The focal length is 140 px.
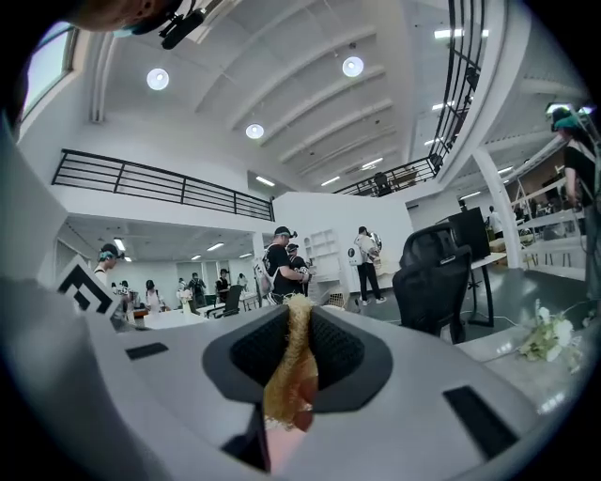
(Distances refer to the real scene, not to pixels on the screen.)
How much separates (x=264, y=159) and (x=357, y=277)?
210.02 inches

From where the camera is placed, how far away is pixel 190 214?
262.7cm

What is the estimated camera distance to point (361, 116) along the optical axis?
3.763 meters

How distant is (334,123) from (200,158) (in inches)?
178.86

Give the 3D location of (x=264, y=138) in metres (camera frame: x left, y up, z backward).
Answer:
(1.340, 3.631, -4.530)

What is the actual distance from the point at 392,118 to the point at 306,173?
426.7 cm

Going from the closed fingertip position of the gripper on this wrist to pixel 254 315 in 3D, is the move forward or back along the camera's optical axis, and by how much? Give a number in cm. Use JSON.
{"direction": "back", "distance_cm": 2.3}

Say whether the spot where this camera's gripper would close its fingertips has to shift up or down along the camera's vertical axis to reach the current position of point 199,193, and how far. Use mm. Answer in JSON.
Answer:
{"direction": "up", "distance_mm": 1136}

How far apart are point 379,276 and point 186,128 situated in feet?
20.759

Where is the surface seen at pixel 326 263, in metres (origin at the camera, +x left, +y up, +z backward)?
(-0.680, -0.709, -3.666)

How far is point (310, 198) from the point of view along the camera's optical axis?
13.437 ft

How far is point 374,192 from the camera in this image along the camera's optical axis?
179.67 inches

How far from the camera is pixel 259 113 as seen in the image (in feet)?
11.704

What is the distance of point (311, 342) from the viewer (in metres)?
0.098

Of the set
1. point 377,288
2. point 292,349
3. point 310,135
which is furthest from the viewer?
point 310,135

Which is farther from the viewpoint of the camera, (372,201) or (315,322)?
(372,201)

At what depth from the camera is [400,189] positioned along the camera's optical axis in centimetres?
402.2

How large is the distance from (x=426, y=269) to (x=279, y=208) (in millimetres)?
4507

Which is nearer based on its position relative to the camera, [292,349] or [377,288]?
[292,349]

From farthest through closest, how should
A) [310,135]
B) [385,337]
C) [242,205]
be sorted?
[310,135]
[242,205]
[385,337]

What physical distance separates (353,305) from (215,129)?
623.1 cm

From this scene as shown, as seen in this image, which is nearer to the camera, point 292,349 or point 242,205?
point 292,349

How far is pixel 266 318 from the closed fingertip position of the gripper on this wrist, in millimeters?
28

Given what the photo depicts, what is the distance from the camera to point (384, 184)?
437.6cm

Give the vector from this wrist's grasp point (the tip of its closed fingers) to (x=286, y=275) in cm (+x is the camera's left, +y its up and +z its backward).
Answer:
(12.9, -33.4, -126.2)

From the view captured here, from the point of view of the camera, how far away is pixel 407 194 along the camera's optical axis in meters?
3.780

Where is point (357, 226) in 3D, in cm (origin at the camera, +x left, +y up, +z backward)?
(-141.6, 24.7, -338.3)
